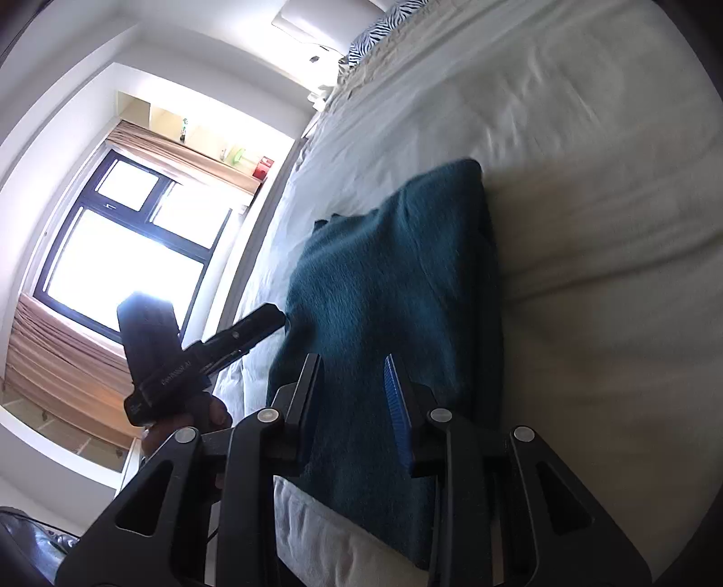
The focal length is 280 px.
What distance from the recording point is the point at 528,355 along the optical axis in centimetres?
13.9

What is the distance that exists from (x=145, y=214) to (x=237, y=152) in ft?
3.739

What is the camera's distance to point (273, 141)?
204.0 cm

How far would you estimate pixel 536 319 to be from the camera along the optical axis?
14.3cm

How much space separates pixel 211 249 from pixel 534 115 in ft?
9.243

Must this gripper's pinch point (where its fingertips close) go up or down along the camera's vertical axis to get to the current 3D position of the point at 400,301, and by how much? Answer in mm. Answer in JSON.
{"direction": "up", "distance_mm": 31}

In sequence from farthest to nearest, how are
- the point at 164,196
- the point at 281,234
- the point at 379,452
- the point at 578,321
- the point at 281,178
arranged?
the point at 164,196, the point at 281,178, the point at 281,234, the point at 379,452, the point at 578,321

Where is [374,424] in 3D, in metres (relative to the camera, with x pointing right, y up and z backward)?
(0.014, -0.086, -0.172)

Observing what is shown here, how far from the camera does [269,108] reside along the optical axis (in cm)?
189.0

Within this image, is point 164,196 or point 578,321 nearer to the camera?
point 578,321

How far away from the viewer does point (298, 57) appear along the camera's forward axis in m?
1.618

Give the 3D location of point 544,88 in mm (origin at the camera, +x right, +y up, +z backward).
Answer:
(186, 201, -170)

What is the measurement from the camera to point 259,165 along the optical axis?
240.4 cm

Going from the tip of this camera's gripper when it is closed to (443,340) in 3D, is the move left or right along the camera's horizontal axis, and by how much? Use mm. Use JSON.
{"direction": "right", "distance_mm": 50}

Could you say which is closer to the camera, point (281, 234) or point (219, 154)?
point (281, 234)

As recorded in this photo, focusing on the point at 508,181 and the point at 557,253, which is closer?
the point at 557,253

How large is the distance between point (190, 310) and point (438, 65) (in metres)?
2.549

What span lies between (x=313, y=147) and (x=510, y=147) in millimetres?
811

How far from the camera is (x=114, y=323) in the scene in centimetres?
193.8

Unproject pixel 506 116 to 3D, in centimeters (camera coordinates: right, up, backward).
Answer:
(15.2, 17.7, -20.9)

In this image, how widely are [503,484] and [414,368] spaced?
0.343 ft

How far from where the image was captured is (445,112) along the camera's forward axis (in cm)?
29.9

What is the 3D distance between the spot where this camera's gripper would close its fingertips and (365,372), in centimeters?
6.7

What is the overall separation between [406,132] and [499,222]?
0.842 feet

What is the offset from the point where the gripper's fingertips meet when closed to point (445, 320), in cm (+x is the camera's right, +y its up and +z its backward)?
(5.2, 2.1, -2.7)

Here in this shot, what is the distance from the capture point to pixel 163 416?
180 mm

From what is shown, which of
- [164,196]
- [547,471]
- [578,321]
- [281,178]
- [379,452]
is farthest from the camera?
[164,196]
